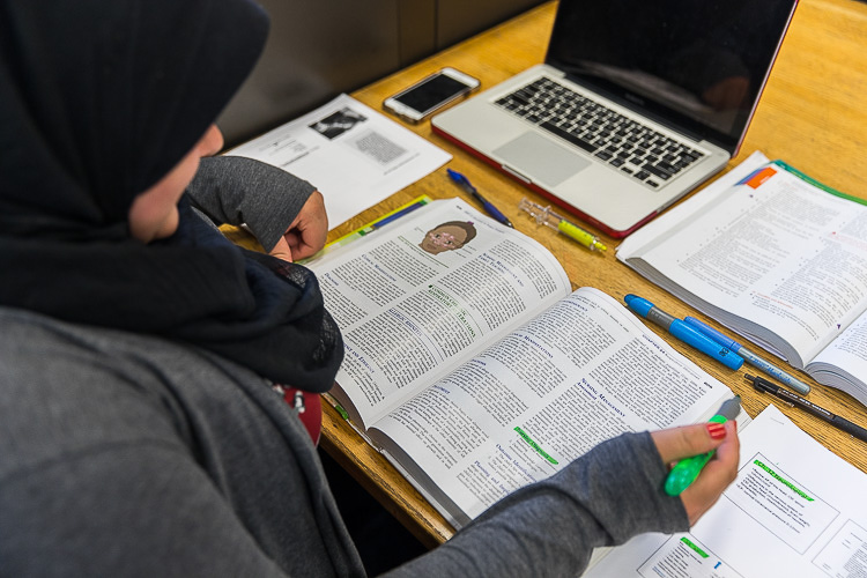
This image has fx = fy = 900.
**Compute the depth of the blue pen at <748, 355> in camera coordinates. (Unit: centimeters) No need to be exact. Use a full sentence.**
The distance between the lens and the blue pen at <748, 355> is 83 centimeters.

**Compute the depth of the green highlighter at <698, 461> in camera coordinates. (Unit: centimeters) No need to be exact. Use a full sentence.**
The distance between the lens and the green highlighter at <698, 461> is 70 centimeters.

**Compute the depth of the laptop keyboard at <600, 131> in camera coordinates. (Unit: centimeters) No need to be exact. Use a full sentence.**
The distance between the lens and the laptop keyboard at <600, 131> is 106 centimeters.

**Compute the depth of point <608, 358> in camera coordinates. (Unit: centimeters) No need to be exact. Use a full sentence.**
The distance between the lens and point <608, 358> is 81 centimeters.

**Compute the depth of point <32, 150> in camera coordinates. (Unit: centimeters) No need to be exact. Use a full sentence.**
The distance between the lens and point <32, 150> is 53 centimeters.

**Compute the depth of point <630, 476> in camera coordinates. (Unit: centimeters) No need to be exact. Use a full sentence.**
The distance between the lens and point <630, 476> is 68 centimeters.

